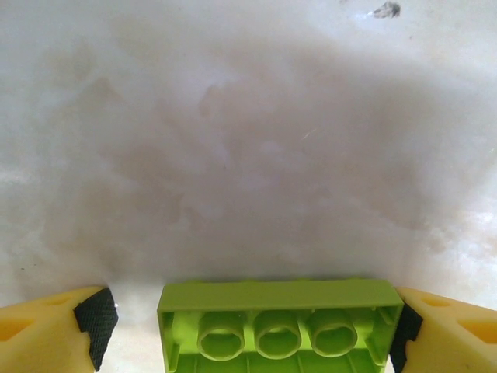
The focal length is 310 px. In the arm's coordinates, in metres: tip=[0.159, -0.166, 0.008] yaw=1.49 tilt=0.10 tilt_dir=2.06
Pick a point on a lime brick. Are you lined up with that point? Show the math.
Lime brick: pixel (279, 325)
Where the gripper would land: (246, 300)
Gap right in the image ~ 0.008 m
Gap up in the image ~ 0.005 m (as if seen from straight overhead; perspective puts the point's pixel below the landing spot)
Image right, in the arm's axes = (cos(yaw), sin(yaw)) = (cos(1.49), sin(1.49)) = (0.081, 0.997)
Image up, in the arm's axes = (-sin(yaw), cos(yaw)) = (-0.997, 0.081)
Move = gap right * image right + gap up * image up = 0.008 * (0.081, 0.997) + 0.005 * (-0.997, 0.081) = (-0.004, 0.008) m
New position = tip + move = (0.159, -0.166) + (-0.004, 0.008) = (0.155, -0.158) m
Length of the move = sqrt((-0.004)**2 + 0.008**2) = 0.009 m
Lined up (within 0.02 m)? 0.009 < 0.02, so yes
